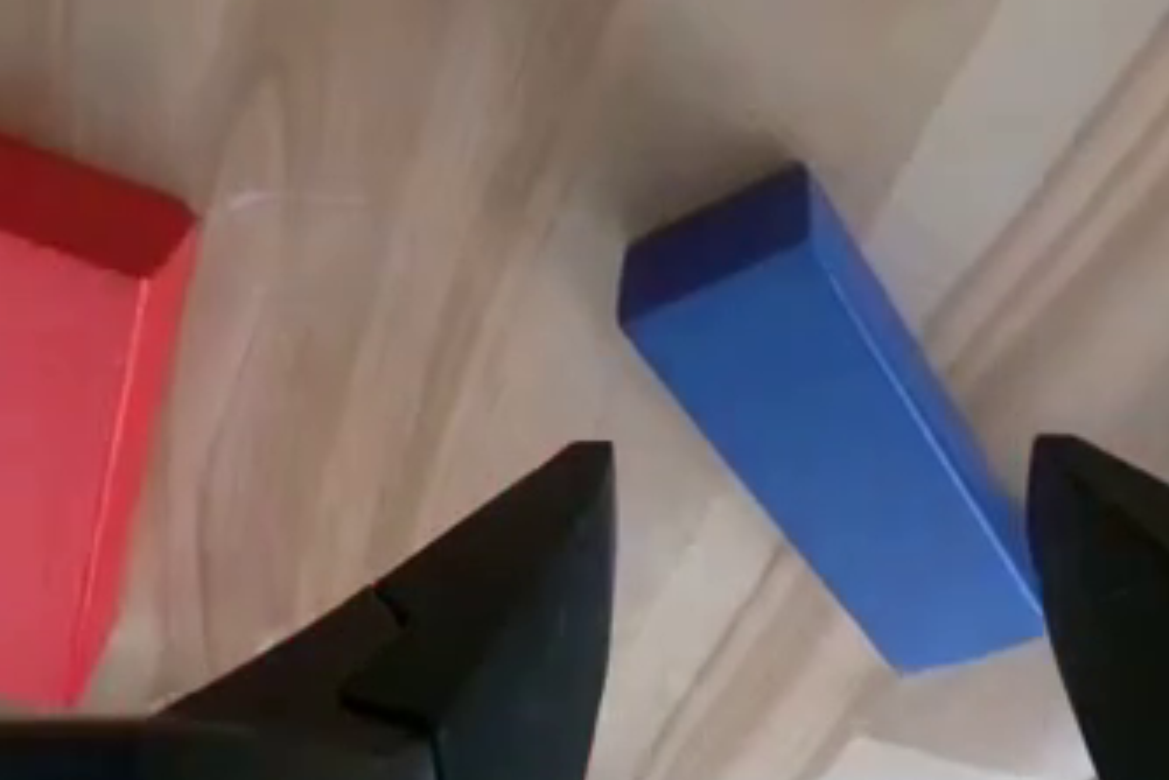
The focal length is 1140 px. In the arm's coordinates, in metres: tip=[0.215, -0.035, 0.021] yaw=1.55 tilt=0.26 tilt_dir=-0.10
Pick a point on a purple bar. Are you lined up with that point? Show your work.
Purple bar: pixel (834, 463)
Going straight down, the gripper lands at: (828, 359)
Offset right in the picture: about 0.002 m
Offset up in the picture: about -0.016 m
Picture right, in the arm's axes = (cos(yaw), sin(yaw)) = (cos(1.55), sin(1.55)) = (0.021, 1.000)
Picture up, in the arm's axes = (-sin(yaw), cos(yaw)) = (-1.000, 0.021)
Move = offset right * picture right + offset up * picture up = 0.002 * (0.021, 1.000) + (-0.016) * (-1.000, 0.021) = (0.016, 0.002) m
Goal = tip + move = (0.215, -0.035) + (0.016, 0.002) = (0.231, -0.033) m
Distance to move = sqrt(0.016^2 + 0.002^2) = 0.016 m
Lined up (within 0.02 m)? 0.016 < 0.02, so yes
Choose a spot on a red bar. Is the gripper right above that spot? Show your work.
Red bar: pixel (5, 414)
Going straight down, the gripper lands at: (828, 359)
Offset right in the picture: about -0.097 m
Offset up in the picture: about -0.011 m
Picture right, in the arm's axes = (cos(yaw), sin(yaw)) = (cos(1.55), sin(1.55)) = (0.021, 1.000)
Picture up, in the arm's axes = (-sin(yaw), cos(yaw)) = (-1.000, 0.021)
Move = offset right * picture right + offset up * picture up = -0.097 * (0.021, 1.000) + (-0.011) * (-1.000, 0.021) = (0.009, -0.097) m
Goal = tip + move = (0.215, -0.035) + (0.009, -0.097) = (0.224, -0.132) m
Distance to move = sqrt(0.009^2 + (-0.097)^2) = 0.097 m
Lined up (within 0.02 m)? 0.097 >= 0.02, so no
